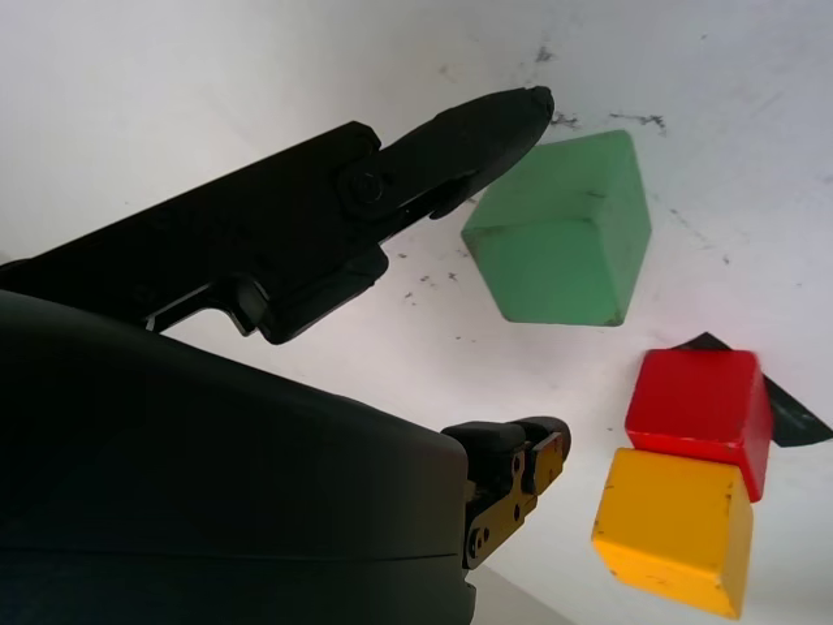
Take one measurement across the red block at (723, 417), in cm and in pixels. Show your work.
True size ~ 6.4 cm
Edge pixels: (633, 392), (773, 432)
Size in pixels = sqrt((773 - 633)**2 + (432 - 392)**2) = 146 px
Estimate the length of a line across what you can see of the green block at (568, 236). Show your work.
True size ~ 6.7 cm
Edge pixels: (471, 256), (650, 221)
Size in pixels = sqrt((650 - 471)**2 + (256 - 221)**2) = 182 px
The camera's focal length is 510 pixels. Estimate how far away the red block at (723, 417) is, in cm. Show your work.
Depth = focal length * true size / size in pixels = 510 * 6.4 / 146 = 22.4 cm
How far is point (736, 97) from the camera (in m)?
0.146
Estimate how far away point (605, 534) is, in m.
0.206
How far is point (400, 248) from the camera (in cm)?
29.6
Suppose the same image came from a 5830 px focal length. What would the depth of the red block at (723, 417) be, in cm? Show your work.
Depth = focal length * true size / size in pixels = 5830 * 6.4 / 146 = 255.6 cm
